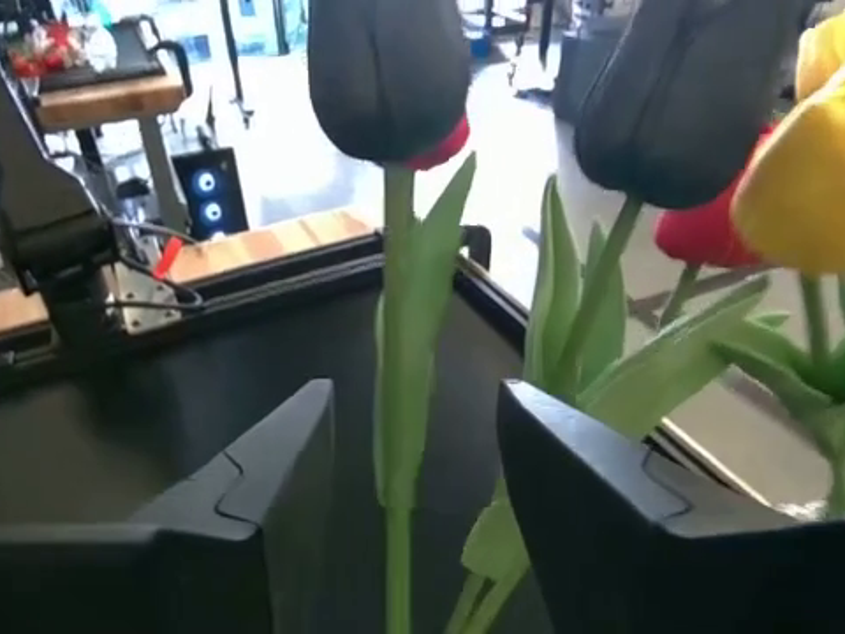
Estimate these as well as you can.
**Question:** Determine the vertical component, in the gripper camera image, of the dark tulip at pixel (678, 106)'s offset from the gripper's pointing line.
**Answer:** Up: 2.1 inches

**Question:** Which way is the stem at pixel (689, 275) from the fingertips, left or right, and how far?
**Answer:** Right: 3.1 inches

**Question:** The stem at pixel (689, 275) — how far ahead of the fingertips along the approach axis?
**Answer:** 2.3 inches

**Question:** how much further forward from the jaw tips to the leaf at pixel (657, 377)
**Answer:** 1.7 inches

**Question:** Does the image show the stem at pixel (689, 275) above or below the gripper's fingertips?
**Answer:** Above

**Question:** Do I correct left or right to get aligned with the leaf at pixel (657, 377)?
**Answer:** Right

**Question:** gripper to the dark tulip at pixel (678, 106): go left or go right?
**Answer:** Right

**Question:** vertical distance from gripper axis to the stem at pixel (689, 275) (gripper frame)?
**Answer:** Up: 0.3 inches

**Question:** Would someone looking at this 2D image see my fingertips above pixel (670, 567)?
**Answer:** Yes

